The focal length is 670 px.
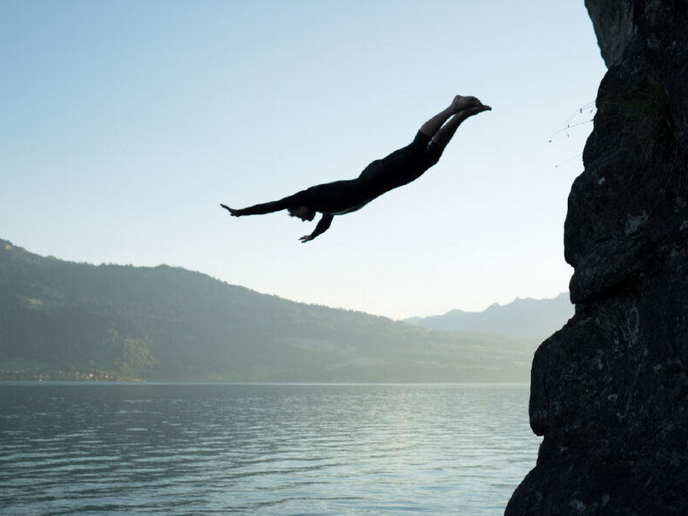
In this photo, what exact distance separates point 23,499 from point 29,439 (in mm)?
32927

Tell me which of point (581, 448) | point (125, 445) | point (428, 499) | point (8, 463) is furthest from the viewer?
point (125, 445)

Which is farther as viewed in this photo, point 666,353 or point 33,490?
point 33,490

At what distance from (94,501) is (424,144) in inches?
1346

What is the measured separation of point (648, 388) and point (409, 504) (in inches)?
1197

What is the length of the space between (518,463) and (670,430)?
158 ft

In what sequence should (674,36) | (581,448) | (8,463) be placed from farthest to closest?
(8,463), (581,448), (674,36)

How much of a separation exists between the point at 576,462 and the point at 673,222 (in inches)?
118

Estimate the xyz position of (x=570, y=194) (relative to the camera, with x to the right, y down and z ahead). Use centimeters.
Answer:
(317, -89, 932)

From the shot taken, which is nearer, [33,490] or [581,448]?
[581,448]

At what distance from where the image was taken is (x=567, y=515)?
7.36 meters

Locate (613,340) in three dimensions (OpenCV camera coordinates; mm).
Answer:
(3256, 1004, 8083)

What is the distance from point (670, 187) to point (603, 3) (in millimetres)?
5678

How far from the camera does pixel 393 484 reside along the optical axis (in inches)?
1652

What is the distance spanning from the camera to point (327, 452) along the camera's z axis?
59119 millimetres

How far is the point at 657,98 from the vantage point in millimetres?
7655

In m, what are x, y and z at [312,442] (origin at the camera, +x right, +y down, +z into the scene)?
(-3.19, 18.68, 67.36)

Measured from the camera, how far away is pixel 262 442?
222ft

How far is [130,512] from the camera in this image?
1274 inches

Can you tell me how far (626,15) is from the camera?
1092cm

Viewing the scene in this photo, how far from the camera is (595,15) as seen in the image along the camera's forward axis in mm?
12433

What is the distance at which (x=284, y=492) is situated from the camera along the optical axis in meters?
38.8
